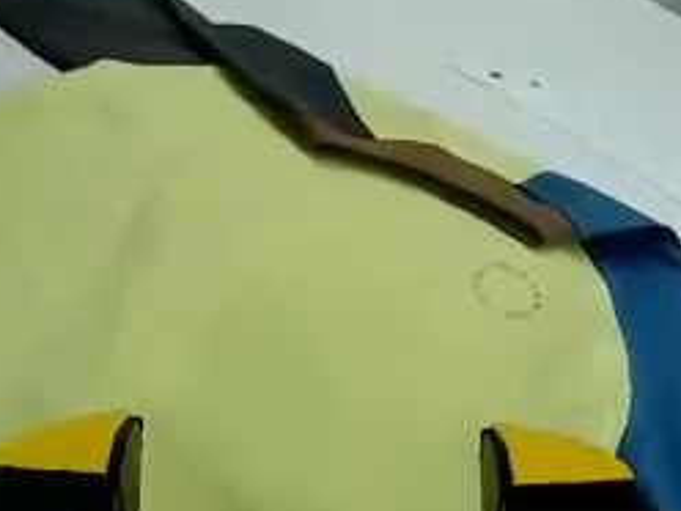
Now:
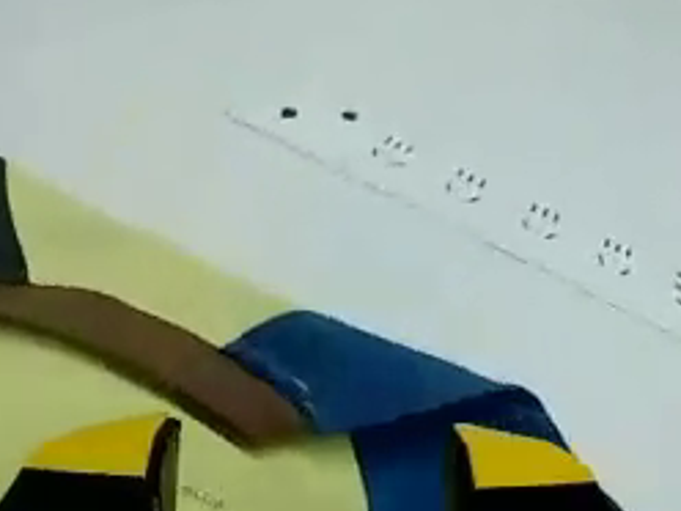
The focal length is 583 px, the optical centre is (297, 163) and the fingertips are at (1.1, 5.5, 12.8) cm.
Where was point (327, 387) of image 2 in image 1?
[581, 211]
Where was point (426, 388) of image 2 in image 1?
[628, 217]
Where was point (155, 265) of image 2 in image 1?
[458, 136]
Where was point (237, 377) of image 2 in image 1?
[530, 202]
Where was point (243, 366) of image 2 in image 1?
[531, 197]
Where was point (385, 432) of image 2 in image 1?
[606, 247]
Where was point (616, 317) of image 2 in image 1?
out of view
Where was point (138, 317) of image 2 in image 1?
[462, 163]
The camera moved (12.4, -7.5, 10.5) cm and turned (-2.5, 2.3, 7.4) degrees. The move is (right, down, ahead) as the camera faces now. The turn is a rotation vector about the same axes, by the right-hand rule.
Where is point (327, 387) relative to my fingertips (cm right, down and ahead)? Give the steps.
Same point in image 1: (581, 211)
Lens distortion: large, but it has little effect on this depth
Without the rotation = (581, 211) rotated by (2.5, -2.3, -7.4) degrees = (554, 150)
Disparity in y = 150 - 387 = -237 px
Pixels from centre = 150 - 163 = -13 px
Depth = (focal length * move down - pixels from centre * move ahead) / disparity = (583 * (-7.5) - (-13) * 10.5) / (-237) = (-4372.5 - (-136.5)) / (-237) = -4236 / (-237) = 17.9 cm
Right of the camera ≈ 1.0 cm
Down from the camera ≈ 7.2 cm
From the fingertips = (right, down, depth) - fingertips = (1.0, 7.2, 17.9) - (1.1, 5.5, 12.8) = (-0.1, 1.7, 5.1) cm
Between the fingers? no
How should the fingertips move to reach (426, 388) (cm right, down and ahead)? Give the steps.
Same point in image 1: (628, 217)
Lens distortion: large, but it has little effect on this depth
Without the rotation = (628, 217) rotated by (2.5, -2.3, -7.4) degrees = (600, 150)
Disparity in y = 150 - 388 = -238 px
Pixels from centre = 150 - 163 = -13 px
Depth = (focal length * move down - pixels from centre * move ahead) / disparity = (583 * (-7.5) - (-13) * 10.5) / (-238) = (-4372.5 - (-136.5)) / (-238) = -4236 / (-238) = 17.8 cm
Right of the camera ≈ 4.3 cm
Down from the camera ≈ 7.4 cm
From the fingertips = (right, down, depth) - fingertips = (4.3, 7.4, 17.8) - (1.1, 5.5, 12.8) = (3.2, 1.9, 5.0) cm
Between the fingers? no
